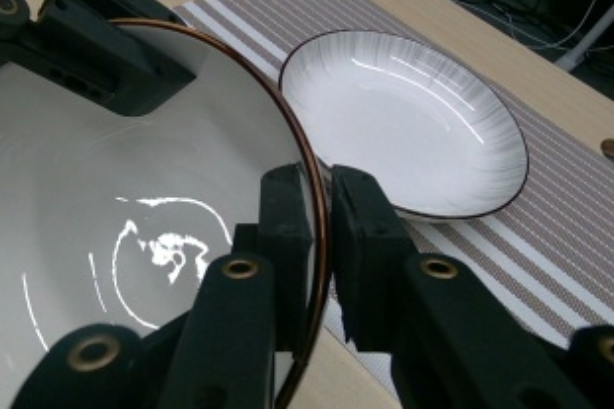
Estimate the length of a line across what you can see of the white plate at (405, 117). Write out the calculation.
Real size ≈ 17.9 cm
Opposite edges: (290, 54), (517, 189)
Apparent size = √((517 - 290)² + (189 - 54)²) = 264 px
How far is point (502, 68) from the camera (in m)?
0.43
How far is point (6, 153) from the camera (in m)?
0.13
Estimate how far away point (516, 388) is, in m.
0.04
